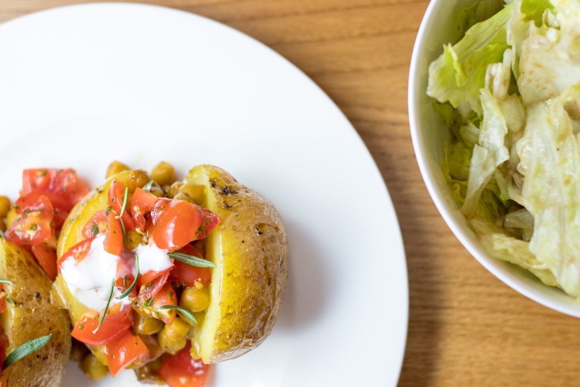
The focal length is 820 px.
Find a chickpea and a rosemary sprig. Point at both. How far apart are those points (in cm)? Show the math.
Chickpea: at (173, 336), depth ~ 32.2 cm
Rosemary sprig: at (121, 215), depth ~ 31.2 cm
Difference in the image plane ~ 5.1 cm
Depth difference = 32.2 - 31.2 = 1.0 cm
Total distance = sqrt(difference in the image plane**2 + depth difference**2) = sqrt(5.1**2 + 1.0**2) = 5.2 cm
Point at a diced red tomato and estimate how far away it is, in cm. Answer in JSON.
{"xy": [54, 186], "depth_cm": 35.8}
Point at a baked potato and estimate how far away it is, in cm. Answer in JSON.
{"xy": [207, 237], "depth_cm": 32.5}
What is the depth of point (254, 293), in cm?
31.5
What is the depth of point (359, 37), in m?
0.357
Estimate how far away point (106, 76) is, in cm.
36.0
